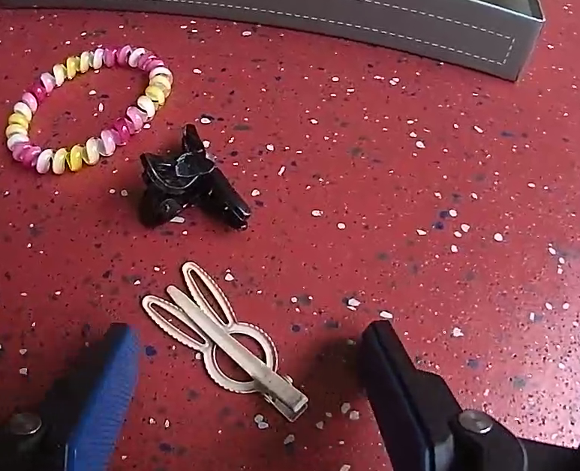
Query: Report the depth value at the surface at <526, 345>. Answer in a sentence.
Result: From where the picture was taken, the surface at <526, 345> is about 131 mm away.
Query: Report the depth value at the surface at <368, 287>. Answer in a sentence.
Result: From where the picture was taken, the surface at <368, 287> is about 139 mm away.
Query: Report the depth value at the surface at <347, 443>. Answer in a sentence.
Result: From where the picture was taken, the surface at <347, 443> is about 116 mm away.
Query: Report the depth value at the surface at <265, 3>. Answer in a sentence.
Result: From where the picture was taken, the surface at <265, 3> is about 188 mm away.
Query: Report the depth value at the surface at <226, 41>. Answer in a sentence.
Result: From where the picture was taken, the surface at <226, 41> is about 194 mm away.
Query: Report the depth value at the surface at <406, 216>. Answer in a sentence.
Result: From where the picture was taken, the surface at <406, 216> is about 153 mm away.
